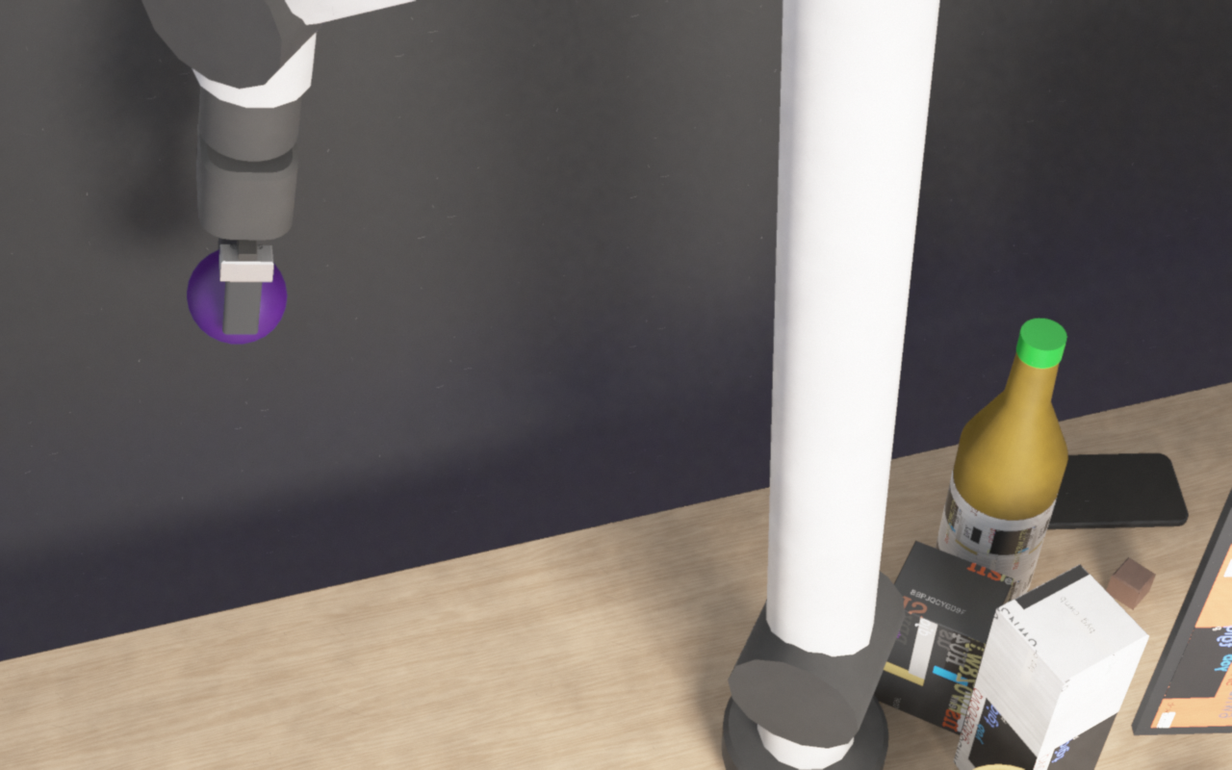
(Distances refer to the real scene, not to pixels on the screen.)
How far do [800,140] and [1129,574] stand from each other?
66.0cm

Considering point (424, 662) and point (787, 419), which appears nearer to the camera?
point (787, 419)

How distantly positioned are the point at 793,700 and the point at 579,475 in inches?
20.78

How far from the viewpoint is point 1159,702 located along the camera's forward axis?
1.091 meters

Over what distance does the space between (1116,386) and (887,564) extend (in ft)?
1.647

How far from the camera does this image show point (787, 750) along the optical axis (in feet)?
3.852

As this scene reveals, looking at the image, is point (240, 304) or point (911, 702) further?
point (911, 702)

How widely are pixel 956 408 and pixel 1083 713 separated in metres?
0.610

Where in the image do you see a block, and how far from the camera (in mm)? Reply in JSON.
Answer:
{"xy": [1130, 583], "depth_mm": 1304}

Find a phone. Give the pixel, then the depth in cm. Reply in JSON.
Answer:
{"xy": [1118, 493], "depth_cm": 138.7}

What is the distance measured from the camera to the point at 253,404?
140.1 cm

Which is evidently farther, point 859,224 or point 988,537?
point 988,537

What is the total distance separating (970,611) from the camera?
116.9cm

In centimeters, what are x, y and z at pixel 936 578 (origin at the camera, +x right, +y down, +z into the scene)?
(22.8, 13.8, 118.8)

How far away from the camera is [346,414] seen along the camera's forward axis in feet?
4.725

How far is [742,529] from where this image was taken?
1.373 metres

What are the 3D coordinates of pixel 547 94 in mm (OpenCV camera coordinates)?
(-52, -217, 1252)

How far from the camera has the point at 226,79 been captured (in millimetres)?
944

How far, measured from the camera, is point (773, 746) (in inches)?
46.64
